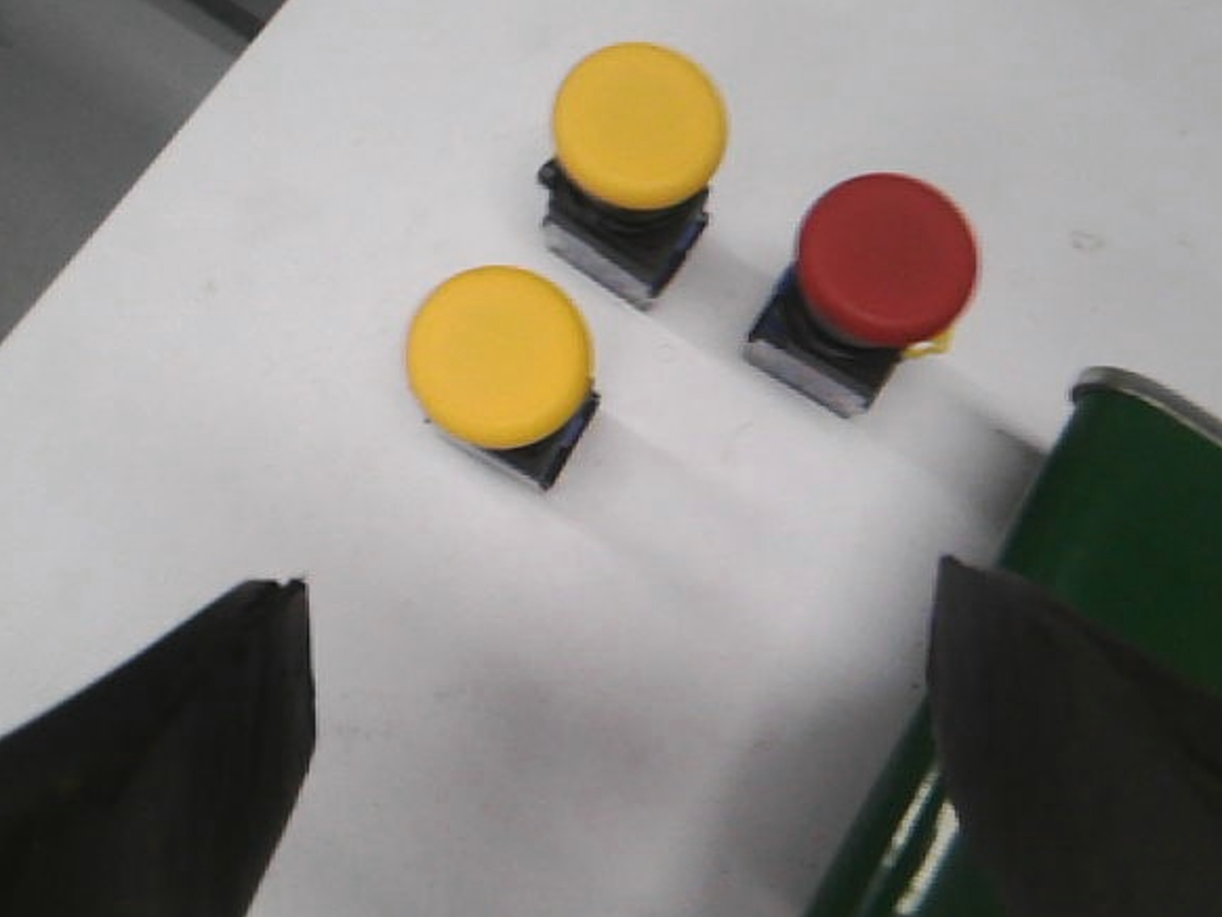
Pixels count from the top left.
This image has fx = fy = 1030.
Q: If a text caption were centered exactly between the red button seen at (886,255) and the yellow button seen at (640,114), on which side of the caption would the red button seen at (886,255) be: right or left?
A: Right.
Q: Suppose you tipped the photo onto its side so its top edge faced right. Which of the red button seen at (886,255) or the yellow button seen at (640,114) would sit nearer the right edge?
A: The yellow button.
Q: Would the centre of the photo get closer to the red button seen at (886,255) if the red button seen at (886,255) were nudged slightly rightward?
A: No.
